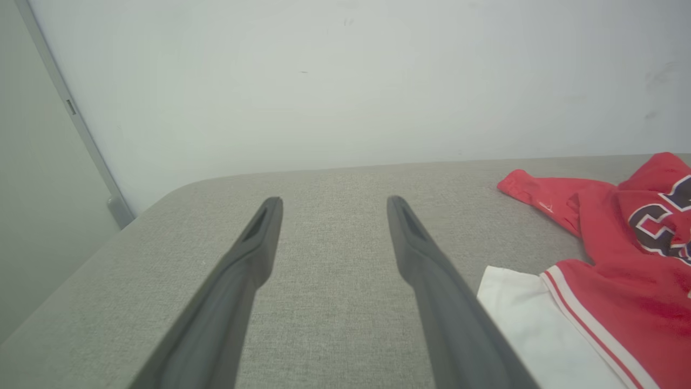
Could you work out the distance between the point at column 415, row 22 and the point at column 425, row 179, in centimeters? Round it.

36

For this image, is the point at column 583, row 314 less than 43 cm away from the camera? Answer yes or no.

Yes

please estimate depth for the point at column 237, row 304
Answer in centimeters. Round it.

7

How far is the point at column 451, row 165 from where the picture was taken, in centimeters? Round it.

47

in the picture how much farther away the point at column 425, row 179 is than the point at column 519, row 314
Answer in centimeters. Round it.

21

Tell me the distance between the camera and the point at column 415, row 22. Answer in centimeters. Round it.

55

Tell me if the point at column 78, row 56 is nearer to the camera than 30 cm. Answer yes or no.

No

